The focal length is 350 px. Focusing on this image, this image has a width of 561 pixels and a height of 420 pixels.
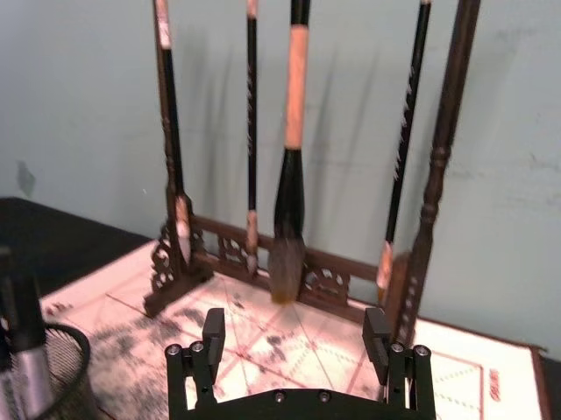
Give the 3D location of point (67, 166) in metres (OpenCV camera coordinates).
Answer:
(-0.370, -0.076, 0.599)

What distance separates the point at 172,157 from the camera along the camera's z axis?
322 millimetres

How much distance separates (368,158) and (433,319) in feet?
0.619

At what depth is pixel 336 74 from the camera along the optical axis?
346mm

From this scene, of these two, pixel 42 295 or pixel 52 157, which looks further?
pixel 52 157

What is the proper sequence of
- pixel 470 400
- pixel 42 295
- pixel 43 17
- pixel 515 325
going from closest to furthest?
pixel 470 400 → pixel 515 325 → pixel 42 295 → pixel 43 17

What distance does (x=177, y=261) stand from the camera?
382 millimetres

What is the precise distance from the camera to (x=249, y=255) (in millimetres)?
319

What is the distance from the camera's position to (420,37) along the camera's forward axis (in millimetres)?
197

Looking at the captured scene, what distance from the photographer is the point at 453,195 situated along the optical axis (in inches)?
13.00

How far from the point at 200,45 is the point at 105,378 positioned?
0.362 meters

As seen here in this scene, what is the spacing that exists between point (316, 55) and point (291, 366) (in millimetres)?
302

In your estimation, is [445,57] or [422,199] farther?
[422,199]

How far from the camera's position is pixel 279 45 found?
0.363 metres

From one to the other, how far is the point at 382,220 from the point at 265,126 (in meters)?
0.170

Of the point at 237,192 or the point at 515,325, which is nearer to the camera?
the point at 515,325

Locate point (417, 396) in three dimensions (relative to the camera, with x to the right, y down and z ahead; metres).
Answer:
(0.051, 0.068, 0.125)

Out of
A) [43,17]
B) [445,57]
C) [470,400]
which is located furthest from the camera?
[43,17]

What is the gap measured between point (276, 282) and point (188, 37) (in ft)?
1.027

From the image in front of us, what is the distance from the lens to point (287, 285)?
0.942ft

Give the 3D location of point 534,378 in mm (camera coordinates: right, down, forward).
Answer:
(220, 145, 294)

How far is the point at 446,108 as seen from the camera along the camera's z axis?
21.0 centimetres

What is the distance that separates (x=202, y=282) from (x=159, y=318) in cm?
7.3
